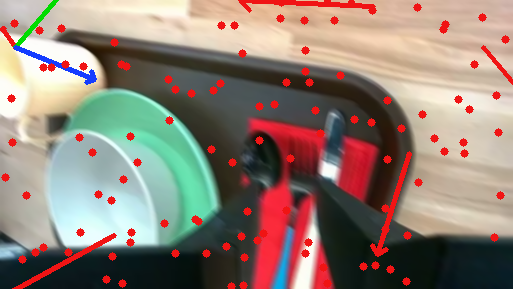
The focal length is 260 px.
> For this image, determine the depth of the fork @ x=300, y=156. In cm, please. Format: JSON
{"estimate_cm": 23.7}
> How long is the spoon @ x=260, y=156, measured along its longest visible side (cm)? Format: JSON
{"estimate_cm": 5.5}
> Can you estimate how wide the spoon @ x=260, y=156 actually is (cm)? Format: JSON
{"estimate_cm": 3.6}
